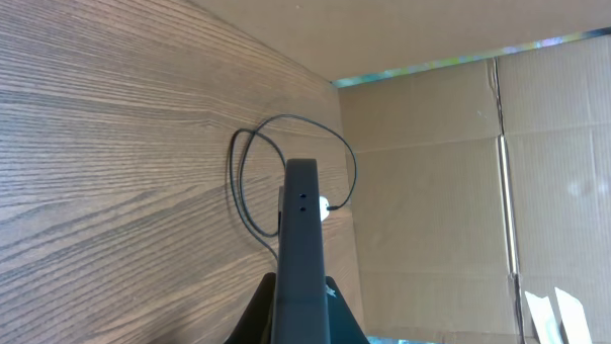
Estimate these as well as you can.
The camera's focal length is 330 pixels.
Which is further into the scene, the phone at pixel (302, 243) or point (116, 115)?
Point (116, 115).

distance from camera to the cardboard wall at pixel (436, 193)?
94.5 centimetres.

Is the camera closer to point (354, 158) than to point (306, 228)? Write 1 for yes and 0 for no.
0

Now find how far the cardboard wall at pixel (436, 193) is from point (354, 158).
26.0 centimetres.

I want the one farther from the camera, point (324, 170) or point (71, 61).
Point (324, 170).

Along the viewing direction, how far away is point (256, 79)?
60.0 centimetres.

